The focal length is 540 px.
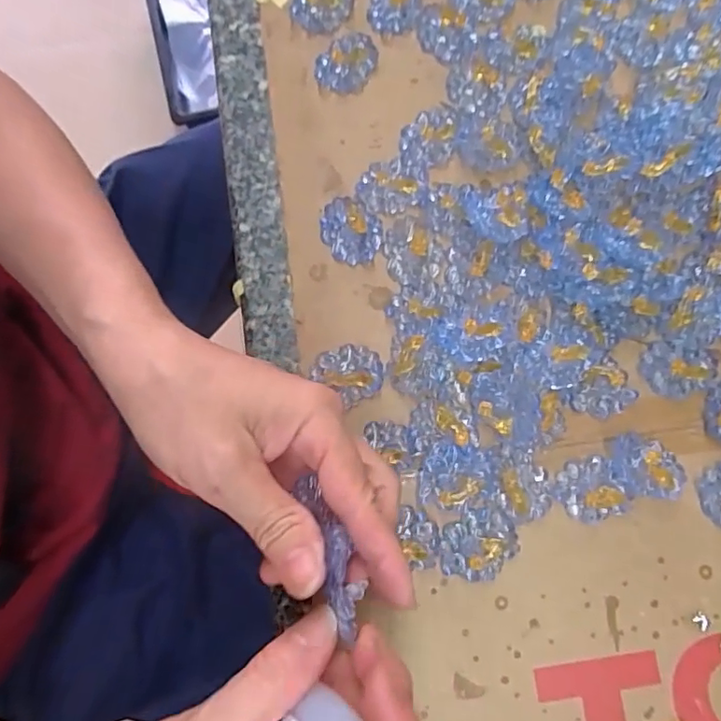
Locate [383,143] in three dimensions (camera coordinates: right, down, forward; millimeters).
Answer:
(14, -121, 310)

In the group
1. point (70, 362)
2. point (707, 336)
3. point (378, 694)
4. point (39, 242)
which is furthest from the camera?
point (70, 362)

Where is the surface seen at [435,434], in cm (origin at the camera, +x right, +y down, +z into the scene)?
(3.7, 3.7, 26.3)

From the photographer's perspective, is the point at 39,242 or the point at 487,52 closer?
the point at 39,242

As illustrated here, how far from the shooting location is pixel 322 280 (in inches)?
11.60

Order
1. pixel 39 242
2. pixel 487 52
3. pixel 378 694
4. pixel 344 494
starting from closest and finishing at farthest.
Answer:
pixel 378 694 → pixel 344 494 → pixel 39 242 → pixel 487 52

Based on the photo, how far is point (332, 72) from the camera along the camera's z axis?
0.316m

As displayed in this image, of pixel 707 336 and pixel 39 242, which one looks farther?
pixel 707 336

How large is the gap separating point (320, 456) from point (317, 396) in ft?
0.072

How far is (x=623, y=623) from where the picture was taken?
248 mm

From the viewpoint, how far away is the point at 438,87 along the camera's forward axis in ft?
1.032

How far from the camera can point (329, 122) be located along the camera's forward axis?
0.316 m

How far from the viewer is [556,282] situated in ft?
0.922

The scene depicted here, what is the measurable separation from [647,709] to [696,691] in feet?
0.081

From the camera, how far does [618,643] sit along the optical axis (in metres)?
0.246

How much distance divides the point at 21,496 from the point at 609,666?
1.092 feet

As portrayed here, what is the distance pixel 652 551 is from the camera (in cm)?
25.4

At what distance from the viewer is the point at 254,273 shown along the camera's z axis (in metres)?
0.302

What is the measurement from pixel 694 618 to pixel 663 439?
0.085m

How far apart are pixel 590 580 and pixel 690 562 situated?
0.050m

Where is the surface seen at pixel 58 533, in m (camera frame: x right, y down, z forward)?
(-0.194, 0.113, 0.357)

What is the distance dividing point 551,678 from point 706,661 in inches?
2.92
